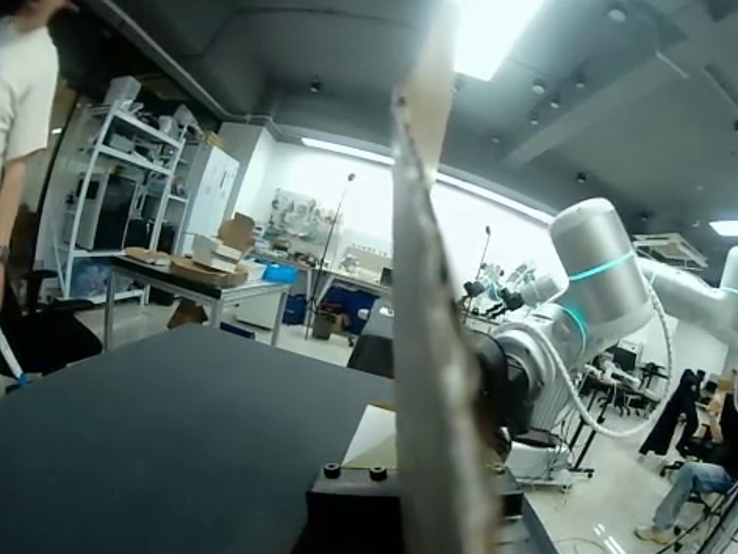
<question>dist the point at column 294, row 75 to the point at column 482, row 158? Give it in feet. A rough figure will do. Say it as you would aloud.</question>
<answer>nine feet</answer>
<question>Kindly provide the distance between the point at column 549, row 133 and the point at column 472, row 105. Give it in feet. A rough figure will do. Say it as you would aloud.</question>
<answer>three feet</answer>
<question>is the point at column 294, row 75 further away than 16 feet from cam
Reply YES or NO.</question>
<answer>NO</answer>
